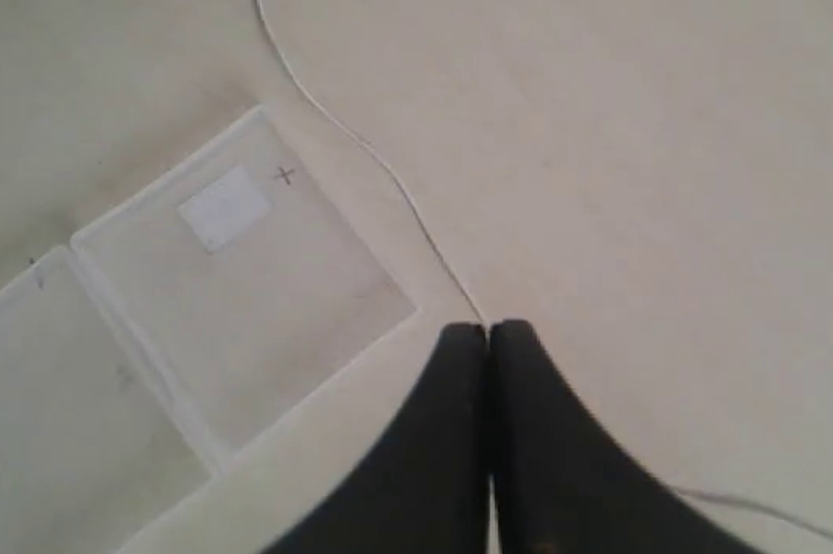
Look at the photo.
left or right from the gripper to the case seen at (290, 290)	left
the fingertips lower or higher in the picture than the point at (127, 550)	higher
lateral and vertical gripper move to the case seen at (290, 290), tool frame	left by 3.0 inches, then down by 3.3 inches
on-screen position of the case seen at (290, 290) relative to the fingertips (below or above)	above
